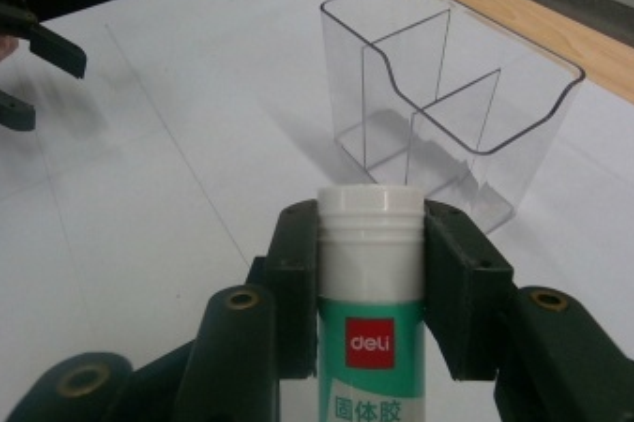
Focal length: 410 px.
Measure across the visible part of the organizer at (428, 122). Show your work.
True size ≈ 13.4 cm
Edges: (324, 46), (543, 155)
Size in the image = √((543 − 324)² + (155 − 46)²) = 245 px
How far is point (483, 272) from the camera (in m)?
0.072
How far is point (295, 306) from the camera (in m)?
0.074
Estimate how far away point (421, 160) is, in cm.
21.3
